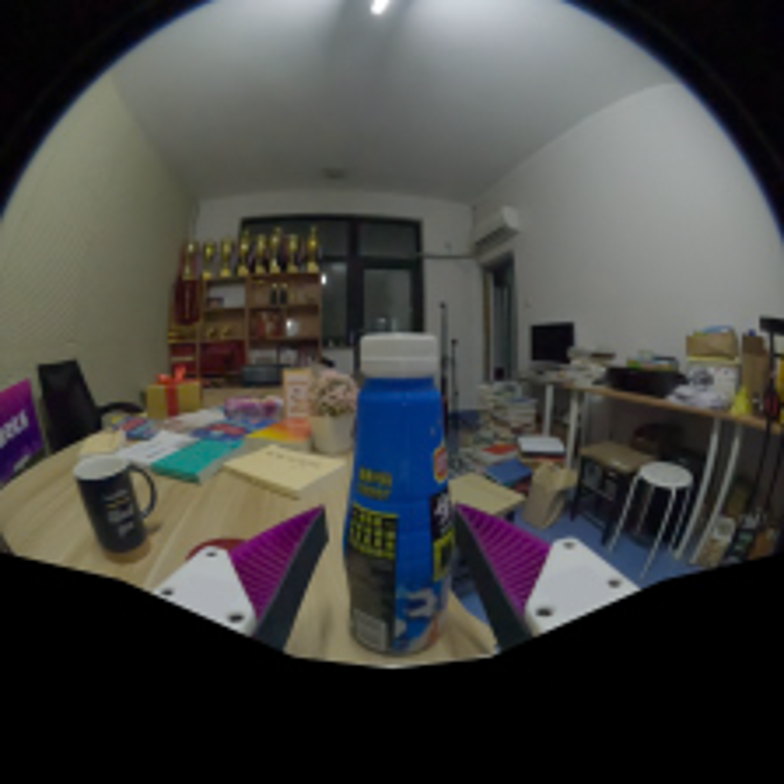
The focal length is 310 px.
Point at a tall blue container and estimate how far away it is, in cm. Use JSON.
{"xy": [397, 540], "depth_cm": 13.1}
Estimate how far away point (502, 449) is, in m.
1.99
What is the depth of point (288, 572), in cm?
8.8
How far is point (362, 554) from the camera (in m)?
0.14
